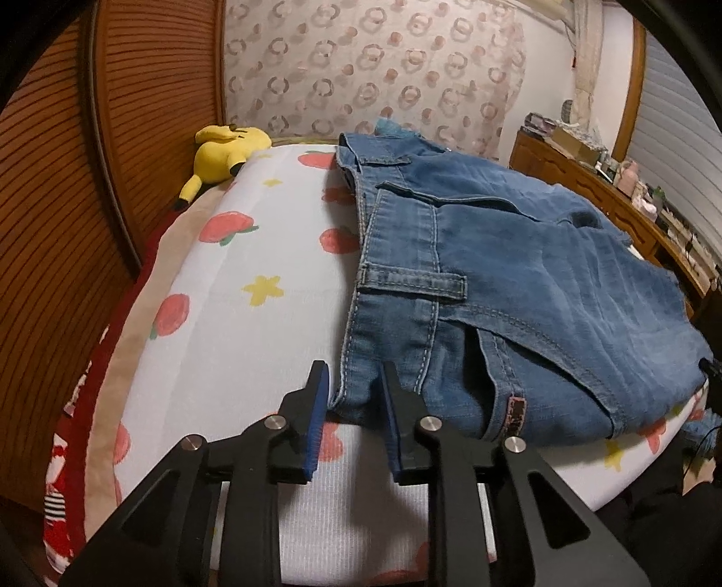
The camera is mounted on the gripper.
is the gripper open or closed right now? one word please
open

Based on this photo, what's the distance between the spot at (370, 400) and the spot at (208, 369) in inches? Roughly is fine. Leave out the unit.
3

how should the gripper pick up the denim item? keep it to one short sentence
pinch a fold or edge of the fabric firmly and lift it slowly so it doesn't drag the bedding along.

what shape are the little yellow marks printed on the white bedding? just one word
stars

What's the as-the-crow-flies distance from the yellow plush toy @ (226, 145) to the white fruit-print blanket @ (253, 325) in inches? Roughly is fine. Leave out the unit.
33

